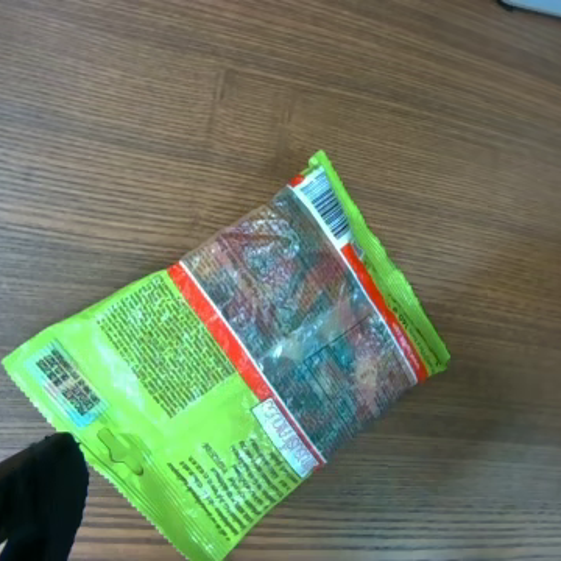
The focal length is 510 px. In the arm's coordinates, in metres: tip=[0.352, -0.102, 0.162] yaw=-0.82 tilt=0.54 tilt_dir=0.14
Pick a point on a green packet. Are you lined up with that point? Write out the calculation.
Green packet: at (218, 374)
Where the gripper would land: (229, 344)
Gap right in the picture ~ -0.005 m
Gap up in the picture ~ -0.014 m
Picture right, in the arm's axes = (cos(yaw), sin(yaw)) = (cos(-0.82), sin(-0.82)) = (0.682, -0.731)
Picture up, in the arm's axes = (-sin(yaw), cos(yaw)) = (0.731, 0.682)
Move = gap right * picture right + gap up * picture up = -0.005 * (0.682, -0.731) + (-0.014) * (0.731, 0.682) = (-0.014, -0.006) m
New position = tip + move = (0.352, -0.102) + (-0.014, -0.006) = (0.338, -0.108) m
Length of the move = sqrt((-0.014)**2 + (-0.006)**2) = 0.015 m
Lined up (within 0.02 m)? 0.015 < 0.02, so yes
